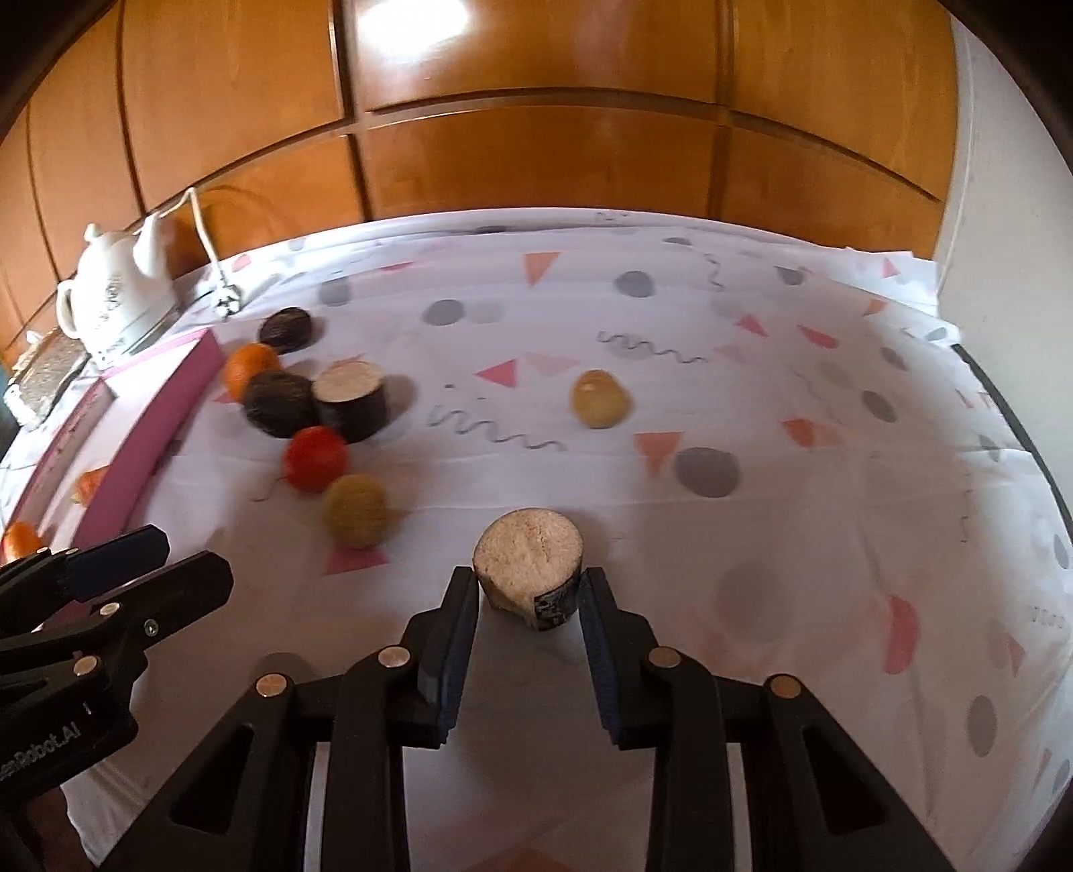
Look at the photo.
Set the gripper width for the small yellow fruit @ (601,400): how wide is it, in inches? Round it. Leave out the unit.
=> 1
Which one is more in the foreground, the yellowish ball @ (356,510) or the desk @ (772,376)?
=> yellowish ball
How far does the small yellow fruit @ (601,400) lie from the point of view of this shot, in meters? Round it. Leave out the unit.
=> 0.18
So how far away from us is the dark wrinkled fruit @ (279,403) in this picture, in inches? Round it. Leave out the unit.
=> 7
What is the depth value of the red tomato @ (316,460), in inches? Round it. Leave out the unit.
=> 6
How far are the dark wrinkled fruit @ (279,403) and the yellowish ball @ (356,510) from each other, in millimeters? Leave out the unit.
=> 84
